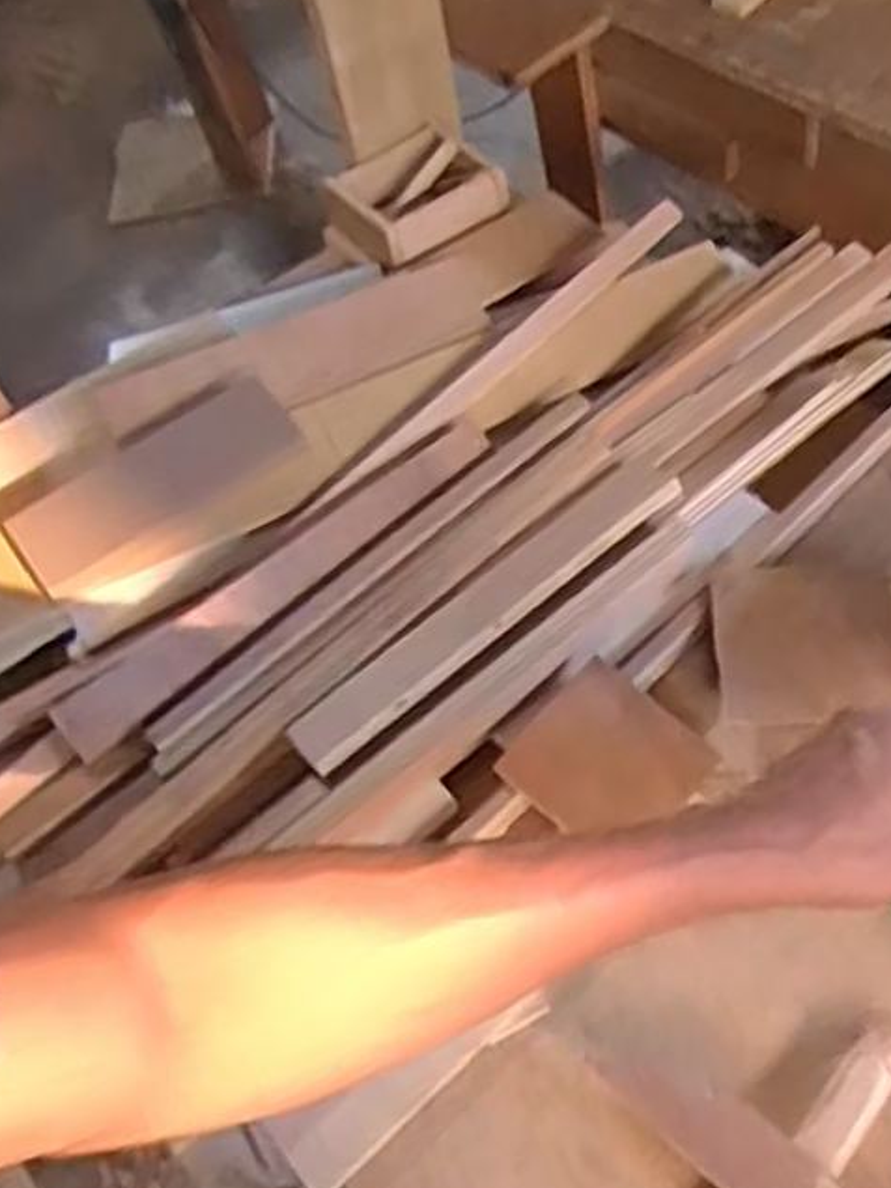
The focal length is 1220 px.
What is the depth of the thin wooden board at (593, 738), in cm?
62.8
